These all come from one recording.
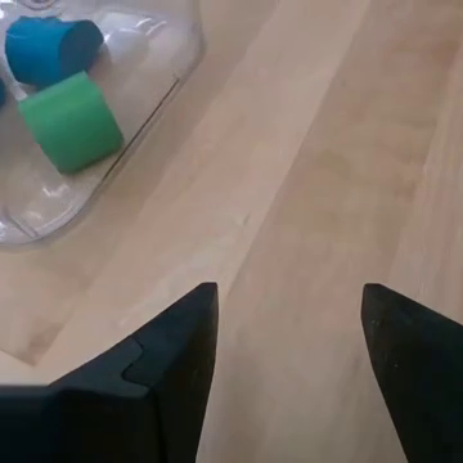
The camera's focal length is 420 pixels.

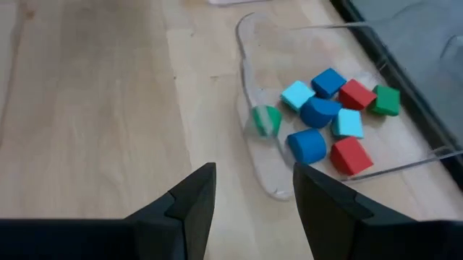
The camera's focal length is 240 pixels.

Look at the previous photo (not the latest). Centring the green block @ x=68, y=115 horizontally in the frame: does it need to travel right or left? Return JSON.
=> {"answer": "right"}
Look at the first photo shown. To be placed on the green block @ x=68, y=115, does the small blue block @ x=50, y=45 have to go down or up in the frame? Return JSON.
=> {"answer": "down"}
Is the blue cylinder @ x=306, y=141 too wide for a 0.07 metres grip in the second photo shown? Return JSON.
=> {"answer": false}
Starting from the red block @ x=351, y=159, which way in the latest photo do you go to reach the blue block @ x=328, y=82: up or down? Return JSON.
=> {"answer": "up"}
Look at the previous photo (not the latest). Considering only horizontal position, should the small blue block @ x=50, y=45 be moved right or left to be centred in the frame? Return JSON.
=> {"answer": "right"}
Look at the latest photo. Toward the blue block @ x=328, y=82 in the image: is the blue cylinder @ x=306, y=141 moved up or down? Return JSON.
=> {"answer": "up"}
